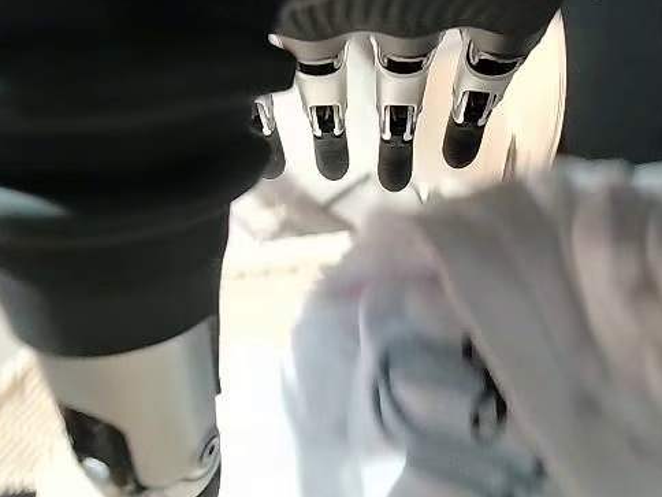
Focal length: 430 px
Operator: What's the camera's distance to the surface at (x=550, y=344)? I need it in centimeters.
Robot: About 11.9 centimeters.
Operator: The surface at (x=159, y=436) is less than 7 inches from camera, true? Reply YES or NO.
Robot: YES.
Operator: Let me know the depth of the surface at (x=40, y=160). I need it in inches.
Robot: About 1.9 inches.
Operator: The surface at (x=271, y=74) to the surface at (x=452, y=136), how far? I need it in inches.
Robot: About 4.0 inches.
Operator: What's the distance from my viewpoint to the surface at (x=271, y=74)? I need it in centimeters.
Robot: About 5.8 centimeters.
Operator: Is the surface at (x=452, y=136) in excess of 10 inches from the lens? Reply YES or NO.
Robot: NO.
